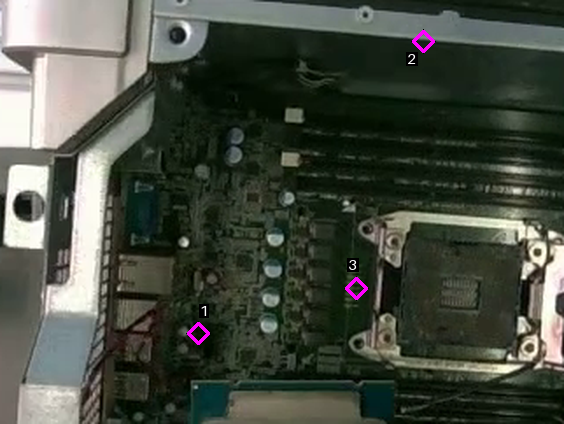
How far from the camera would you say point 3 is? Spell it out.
thirteen inches
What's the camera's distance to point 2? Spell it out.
eight inches
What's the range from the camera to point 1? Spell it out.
thirteen inches
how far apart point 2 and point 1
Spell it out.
eight inches
